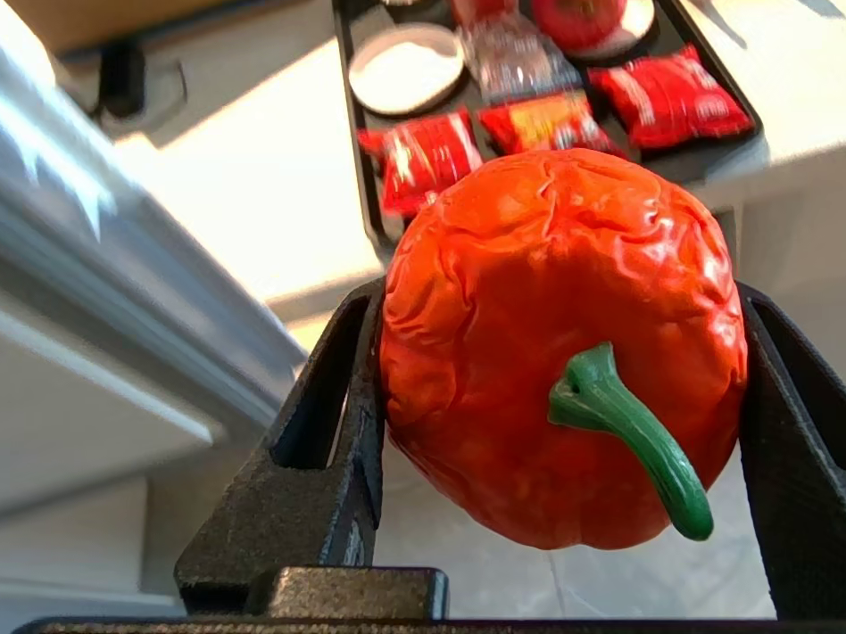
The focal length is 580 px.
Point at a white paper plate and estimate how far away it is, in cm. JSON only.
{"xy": [406, 66], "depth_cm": 53.5}
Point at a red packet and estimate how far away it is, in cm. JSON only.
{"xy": [675, 109], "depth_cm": 41.8}
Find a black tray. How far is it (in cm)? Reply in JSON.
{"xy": [362, 17], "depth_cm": 59.7}
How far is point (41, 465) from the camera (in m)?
0.348
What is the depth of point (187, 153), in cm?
53.8
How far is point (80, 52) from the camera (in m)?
0.596
